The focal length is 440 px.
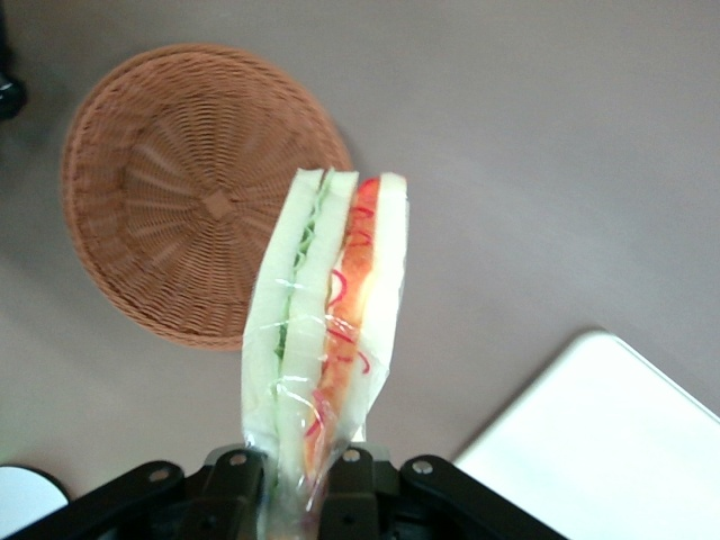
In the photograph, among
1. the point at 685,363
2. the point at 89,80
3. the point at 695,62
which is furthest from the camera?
the point at 685,363

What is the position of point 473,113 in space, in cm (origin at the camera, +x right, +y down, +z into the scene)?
(10.9, -16.1, 43.1)

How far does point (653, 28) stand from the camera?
0.40 meters

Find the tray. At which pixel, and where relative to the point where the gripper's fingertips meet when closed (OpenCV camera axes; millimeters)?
[608,440], offset (301, 142, 349)

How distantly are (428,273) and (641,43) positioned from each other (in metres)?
0.29

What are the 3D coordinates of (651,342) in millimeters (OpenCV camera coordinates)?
(319, 74, 479)

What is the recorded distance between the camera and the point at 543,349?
1.610 ft

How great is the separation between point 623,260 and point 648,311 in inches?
2.58

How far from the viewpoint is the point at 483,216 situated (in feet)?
1.50

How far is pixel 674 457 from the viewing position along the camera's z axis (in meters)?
0.51

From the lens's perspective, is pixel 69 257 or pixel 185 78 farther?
pixel 69 257

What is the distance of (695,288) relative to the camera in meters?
0.46

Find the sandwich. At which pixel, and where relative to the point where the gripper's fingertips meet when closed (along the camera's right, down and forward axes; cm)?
(329, 326), offset (0.2, -3.7, -3.2)

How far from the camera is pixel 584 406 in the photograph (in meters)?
0.50

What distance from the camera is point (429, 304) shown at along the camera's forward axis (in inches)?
19.16

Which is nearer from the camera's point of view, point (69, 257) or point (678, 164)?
point (678, 164)

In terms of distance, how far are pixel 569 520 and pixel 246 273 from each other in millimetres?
501

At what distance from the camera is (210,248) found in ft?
1.55

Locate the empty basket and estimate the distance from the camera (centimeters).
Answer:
(170, 191), 45.9 centimeters

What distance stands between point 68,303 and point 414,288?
1.351ft
